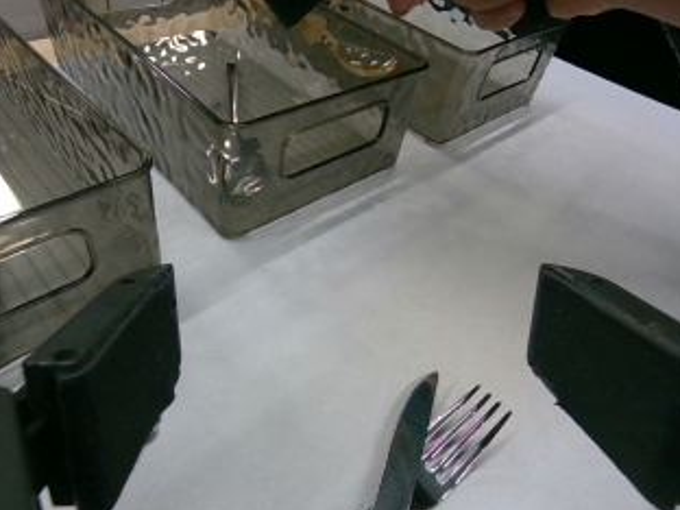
Query: Depth-wise, which is further back, the spot at <310, 282> or the spot at <319, 57>?
Result: The spot at <319, 57>.
Query: Figure out the depth difference between the spot at <602, 158> and the closer spot at <574, 317>
Result: 323 millimeters.
Query: Would you say the spot at <75, 221> or the spot at <312, 251> is farther from the camera?
Result: The spot at <312, 251>.
Query: How far is the spot at <574, 317> located from the spot at <602, 158>?
Result: 381 millimeters.
Query: What distance separates the spot at <312, 251> from the spot at <310, 282>?
Result: 23 millimeters.
Query: What distance is the spot at <406, 253> from the camera at?
Result: 289 millimeters.
Query: What is the direct line distance between the spot at <75, 221> and the spot at <319, 57>?
Result: 251 millimeters.
